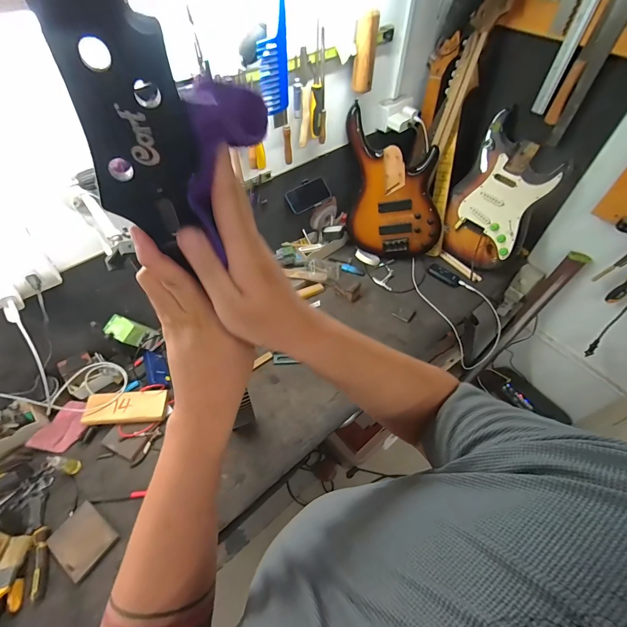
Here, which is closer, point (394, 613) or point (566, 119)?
point (394, 613)

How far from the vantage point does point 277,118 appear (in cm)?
83.3

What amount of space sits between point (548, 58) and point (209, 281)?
3.630 ft

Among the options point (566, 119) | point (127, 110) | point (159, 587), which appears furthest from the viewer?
point (566, 119)

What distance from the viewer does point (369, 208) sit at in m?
1.14

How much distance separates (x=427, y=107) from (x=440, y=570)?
130.0cm

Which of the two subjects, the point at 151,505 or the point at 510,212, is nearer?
the point at 151,505

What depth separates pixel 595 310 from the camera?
1.12 metres

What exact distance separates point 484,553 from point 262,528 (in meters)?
1.48

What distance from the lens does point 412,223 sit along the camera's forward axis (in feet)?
3.73

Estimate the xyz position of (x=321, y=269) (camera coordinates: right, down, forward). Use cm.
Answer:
(2.8, -15.1, 113.2)

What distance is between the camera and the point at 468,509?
0.25 m

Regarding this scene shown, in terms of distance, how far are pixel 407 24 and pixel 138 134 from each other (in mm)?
1051

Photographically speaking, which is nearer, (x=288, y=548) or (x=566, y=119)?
(x=288, y=548)

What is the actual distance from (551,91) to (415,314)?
0.69 meters

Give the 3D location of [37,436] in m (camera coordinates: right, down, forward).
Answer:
(-0.715, 0.318, 0.849)

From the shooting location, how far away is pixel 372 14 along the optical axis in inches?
31.14

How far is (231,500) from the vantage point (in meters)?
0.76

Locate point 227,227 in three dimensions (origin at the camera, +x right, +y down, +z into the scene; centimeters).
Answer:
(-6.4, -6.4, 24.7)

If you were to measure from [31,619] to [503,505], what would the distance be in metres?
0.94

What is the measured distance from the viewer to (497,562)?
207mm

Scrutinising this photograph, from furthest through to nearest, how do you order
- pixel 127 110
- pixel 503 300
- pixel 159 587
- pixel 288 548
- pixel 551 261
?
pixel 503 300 → pixel 551 261 → pixel 288 548 → pixel 159 587 → pixel 127 110

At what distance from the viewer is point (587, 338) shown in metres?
1.20
